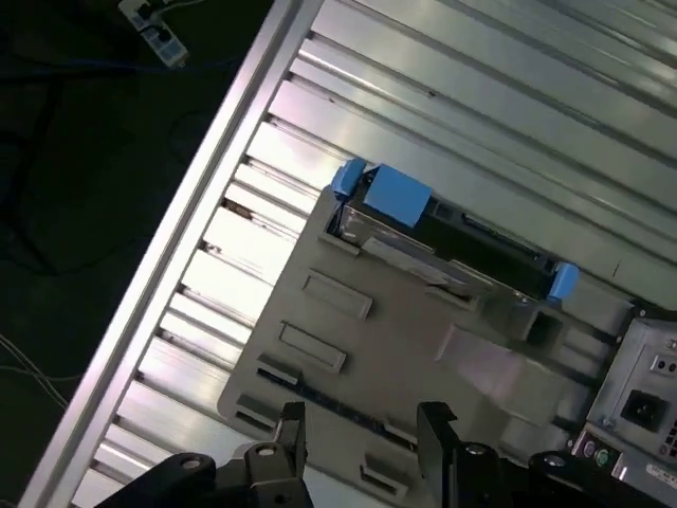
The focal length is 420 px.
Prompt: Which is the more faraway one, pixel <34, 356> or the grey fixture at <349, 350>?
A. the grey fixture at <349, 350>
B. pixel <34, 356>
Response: B. pixel <34, 356>

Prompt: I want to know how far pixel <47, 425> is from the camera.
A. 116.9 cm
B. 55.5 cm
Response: A. 116.9 cm

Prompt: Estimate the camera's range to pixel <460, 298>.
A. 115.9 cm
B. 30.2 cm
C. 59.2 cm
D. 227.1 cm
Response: B. 30.2 cm

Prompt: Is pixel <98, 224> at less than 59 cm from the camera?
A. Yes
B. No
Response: B. No

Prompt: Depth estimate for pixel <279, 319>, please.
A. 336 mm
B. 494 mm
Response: A. 336 mm

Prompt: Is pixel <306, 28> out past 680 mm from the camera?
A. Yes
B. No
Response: B. No

